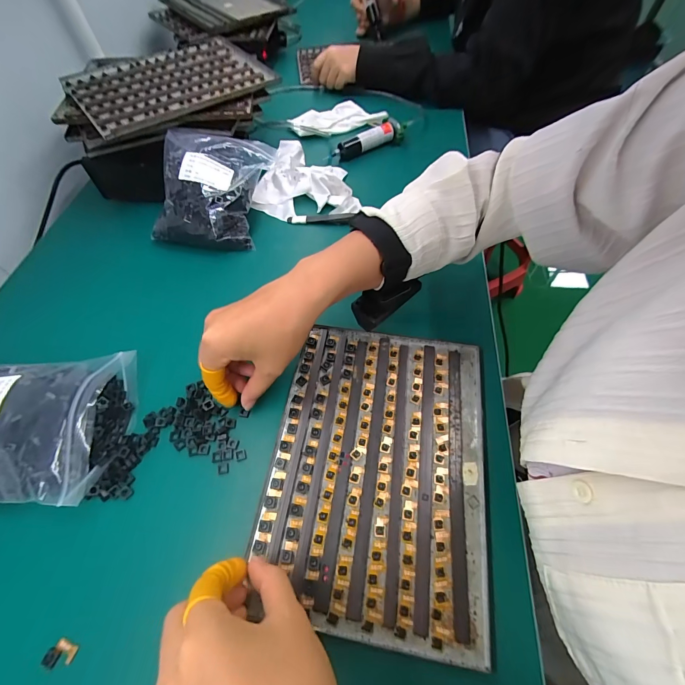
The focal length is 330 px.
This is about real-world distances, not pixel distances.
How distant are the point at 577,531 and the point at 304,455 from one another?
199 millimetres

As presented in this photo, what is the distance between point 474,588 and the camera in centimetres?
24.4

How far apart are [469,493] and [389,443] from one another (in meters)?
0.08

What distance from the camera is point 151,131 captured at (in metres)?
0.42

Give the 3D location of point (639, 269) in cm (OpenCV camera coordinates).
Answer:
(18.9, -4.7, 21.3)

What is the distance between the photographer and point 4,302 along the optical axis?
1.518 feet

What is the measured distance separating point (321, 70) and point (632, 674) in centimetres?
84.5

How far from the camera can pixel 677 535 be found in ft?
0.51

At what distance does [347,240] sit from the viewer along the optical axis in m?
0.28

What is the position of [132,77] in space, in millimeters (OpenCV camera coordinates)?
(-296, -373, 471)

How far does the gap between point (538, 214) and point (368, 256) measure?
5.41 inches

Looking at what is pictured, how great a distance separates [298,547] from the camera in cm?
26.0

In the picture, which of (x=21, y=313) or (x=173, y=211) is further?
(x=21, y=313)

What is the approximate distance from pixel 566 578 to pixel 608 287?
0.624 ft

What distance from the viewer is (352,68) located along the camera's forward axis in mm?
647

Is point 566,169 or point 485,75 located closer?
point 566,169

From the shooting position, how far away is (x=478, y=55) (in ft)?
1.84

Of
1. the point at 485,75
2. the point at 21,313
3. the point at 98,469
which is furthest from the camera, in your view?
the point at 485,75

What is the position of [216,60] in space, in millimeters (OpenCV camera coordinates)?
(-191, -426, 506)

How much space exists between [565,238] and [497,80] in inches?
20.95

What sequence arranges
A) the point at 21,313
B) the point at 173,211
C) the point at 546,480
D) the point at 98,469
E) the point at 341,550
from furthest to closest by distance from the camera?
the point at 21,313
the point at 173,211
the point at 98,469
the point at 341,550
the point at 546,480

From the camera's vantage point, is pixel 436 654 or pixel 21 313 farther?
pixel 21 313

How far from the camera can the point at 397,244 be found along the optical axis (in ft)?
0.90
